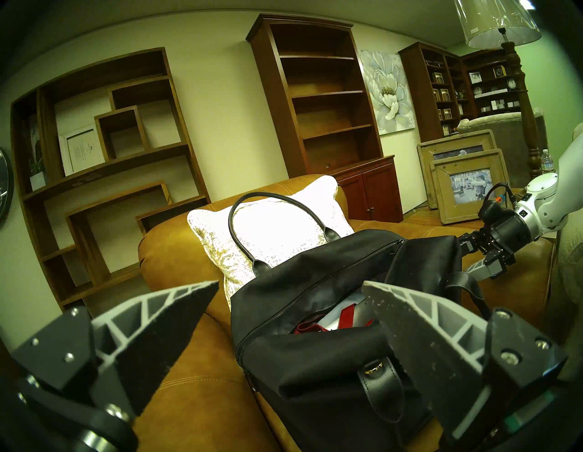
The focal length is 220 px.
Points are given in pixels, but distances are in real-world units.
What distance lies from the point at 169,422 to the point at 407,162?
3274 millimetres

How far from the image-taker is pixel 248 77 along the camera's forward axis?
173.0 centimetres

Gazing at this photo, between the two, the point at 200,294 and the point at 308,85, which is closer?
the point at 200,294

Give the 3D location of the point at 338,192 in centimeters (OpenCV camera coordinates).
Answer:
(20.8, -13.6, 93.5)

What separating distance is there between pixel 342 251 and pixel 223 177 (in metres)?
1.483

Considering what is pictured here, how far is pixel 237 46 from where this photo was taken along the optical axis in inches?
65.27

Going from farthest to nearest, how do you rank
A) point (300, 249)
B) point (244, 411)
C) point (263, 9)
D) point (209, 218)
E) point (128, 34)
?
point (263, 9) → point (128, 34) → point (209, 218) → point (300, 249) → point (244, 411)

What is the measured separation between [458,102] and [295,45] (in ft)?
10.064

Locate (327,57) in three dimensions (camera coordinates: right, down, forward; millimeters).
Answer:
(320, -1417, 1729)

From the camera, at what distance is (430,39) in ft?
9.387

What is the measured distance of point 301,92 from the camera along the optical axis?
1.923 metres

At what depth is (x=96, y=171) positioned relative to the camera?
1.126 m

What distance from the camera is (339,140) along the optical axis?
84.65 inches

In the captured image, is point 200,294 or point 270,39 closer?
point 200,294

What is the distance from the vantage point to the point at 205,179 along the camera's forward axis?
65.03 inches

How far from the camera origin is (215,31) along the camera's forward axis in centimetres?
156.1

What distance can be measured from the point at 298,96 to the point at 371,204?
1.093 meters

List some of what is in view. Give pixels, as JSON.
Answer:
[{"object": "lampshade", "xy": [496, 21]}]
